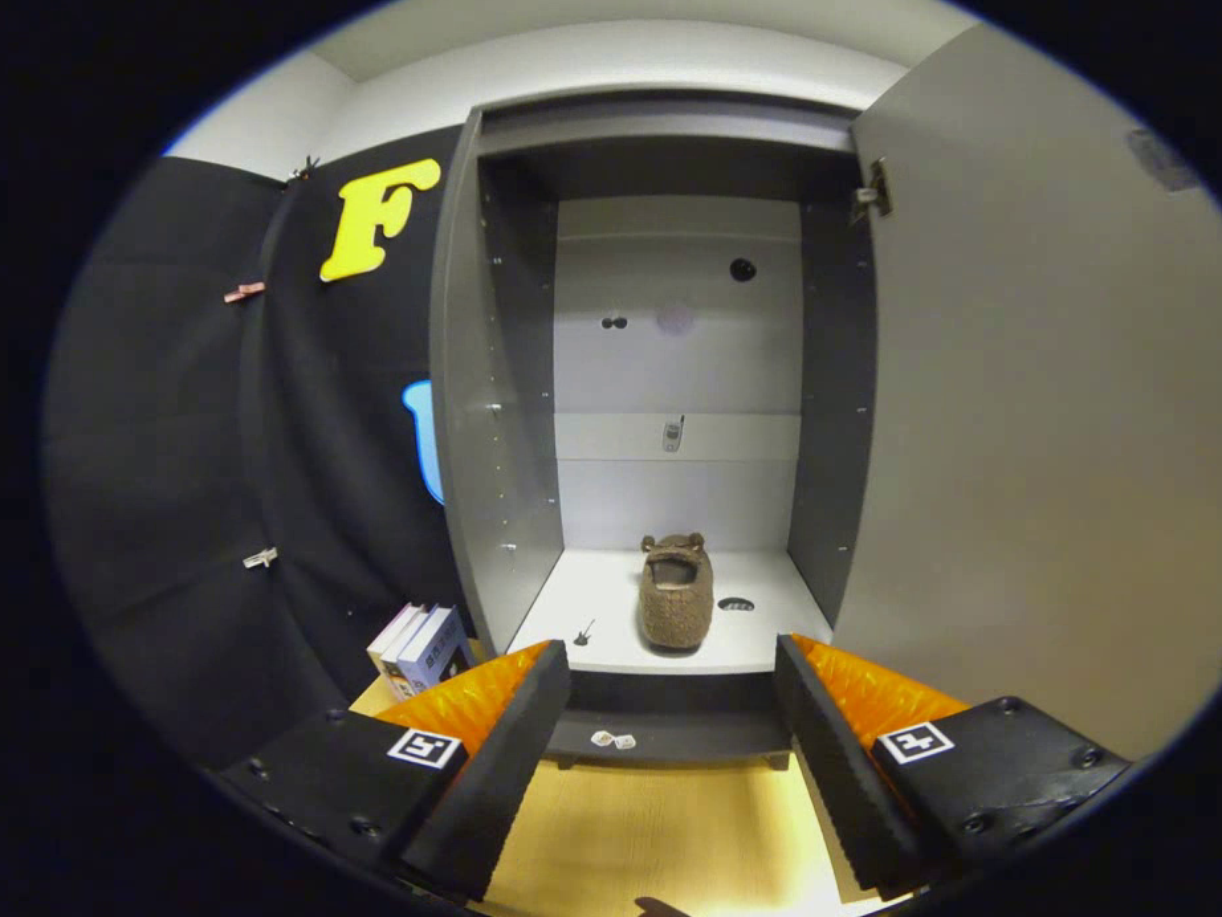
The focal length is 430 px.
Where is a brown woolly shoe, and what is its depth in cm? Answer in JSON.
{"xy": [673, 569], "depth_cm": 45.0}
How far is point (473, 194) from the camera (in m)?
0.295
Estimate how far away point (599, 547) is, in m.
0.636
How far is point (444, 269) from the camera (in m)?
0.283
